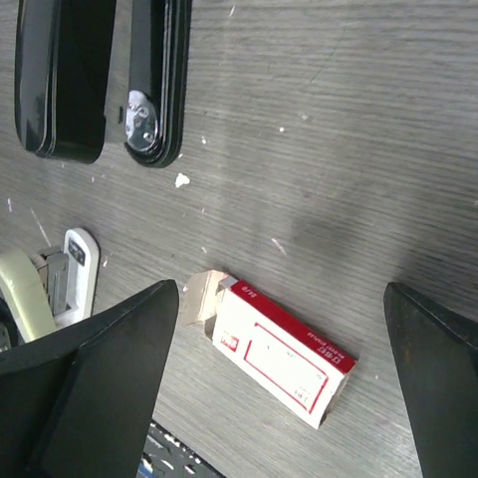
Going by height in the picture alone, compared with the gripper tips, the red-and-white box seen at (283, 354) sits lower.
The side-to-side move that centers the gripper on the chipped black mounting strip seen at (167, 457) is 8.7 cm to the left.
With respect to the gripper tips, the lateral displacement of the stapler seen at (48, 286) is 15.3 cm to the left.
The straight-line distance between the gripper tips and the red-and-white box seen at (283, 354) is 4.3 cm.
